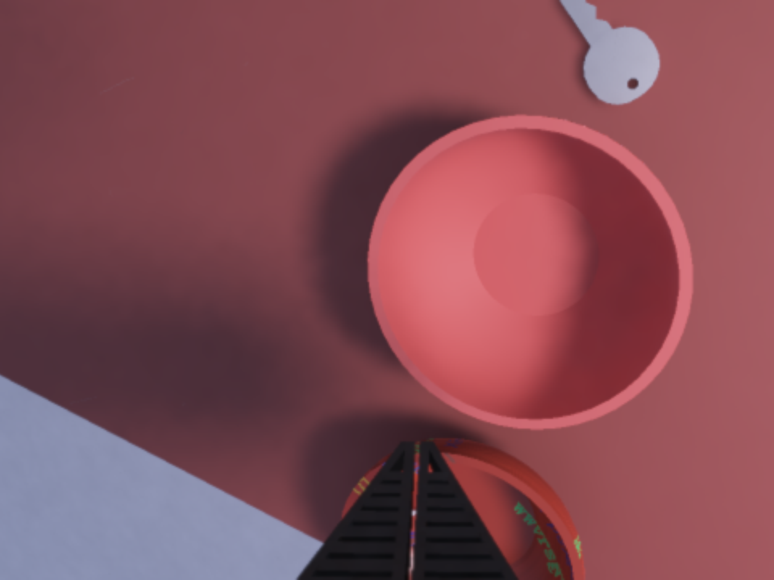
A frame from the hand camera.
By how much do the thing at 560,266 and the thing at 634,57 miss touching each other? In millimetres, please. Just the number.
22

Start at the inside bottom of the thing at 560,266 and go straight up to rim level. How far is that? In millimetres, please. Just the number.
41

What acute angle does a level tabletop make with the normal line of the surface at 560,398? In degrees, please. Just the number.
11

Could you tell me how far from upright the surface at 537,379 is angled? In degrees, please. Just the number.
32

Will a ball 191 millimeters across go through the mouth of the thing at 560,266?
no

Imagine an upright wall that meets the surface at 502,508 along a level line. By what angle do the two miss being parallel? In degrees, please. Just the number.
90

